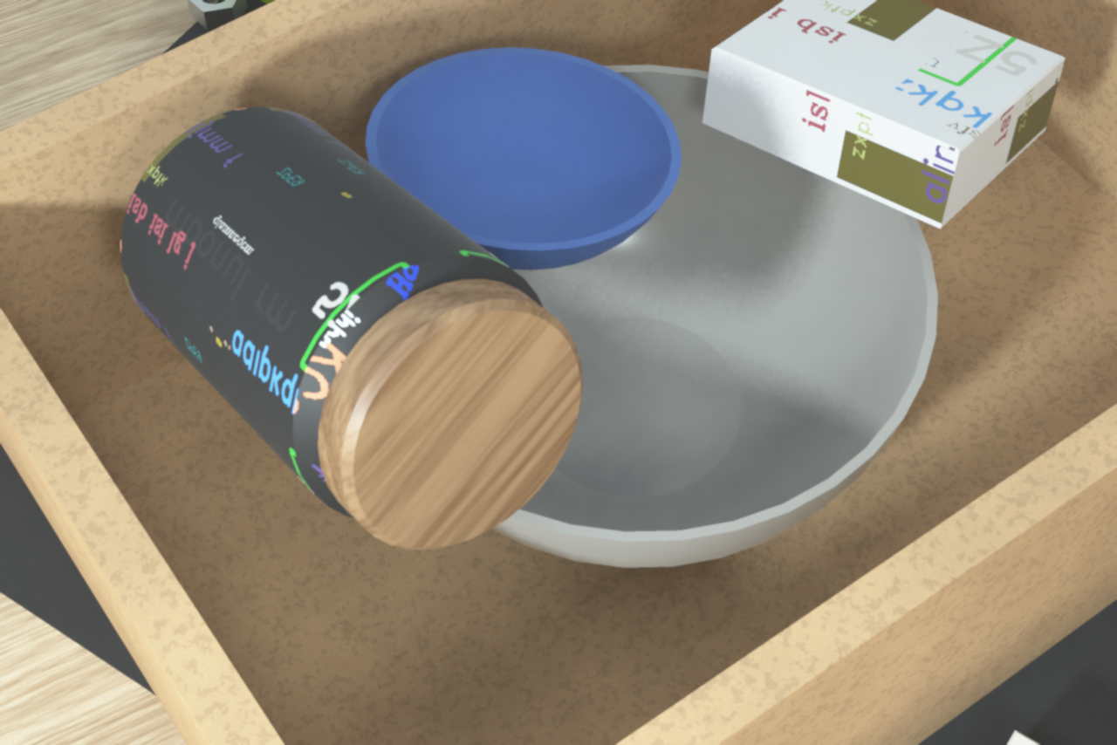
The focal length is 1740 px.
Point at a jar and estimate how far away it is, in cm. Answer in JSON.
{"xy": [352, 327], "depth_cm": 39.6}
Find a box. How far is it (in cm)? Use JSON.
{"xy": [884, 98], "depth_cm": 50.5}
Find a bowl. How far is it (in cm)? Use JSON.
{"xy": [528, 152], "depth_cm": 55.3}
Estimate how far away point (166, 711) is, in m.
0.518
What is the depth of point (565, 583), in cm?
53.8
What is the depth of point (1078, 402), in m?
0.572
